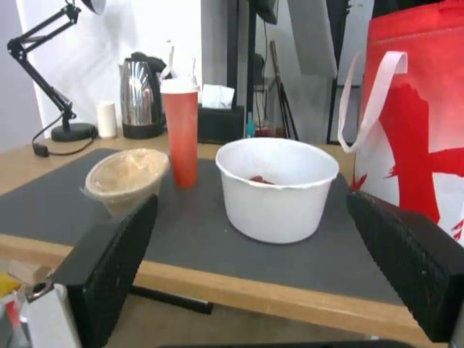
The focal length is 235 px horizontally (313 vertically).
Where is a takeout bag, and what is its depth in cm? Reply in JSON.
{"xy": [420, 121], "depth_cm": 32.0}
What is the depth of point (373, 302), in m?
0.32
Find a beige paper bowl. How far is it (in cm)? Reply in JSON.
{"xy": [127, 176], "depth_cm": 53.0}
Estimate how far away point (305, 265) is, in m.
0.37
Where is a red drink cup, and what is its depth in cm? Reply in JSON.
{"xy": [181, 130], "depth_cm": 52.7}
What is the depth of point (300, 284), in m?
0.34
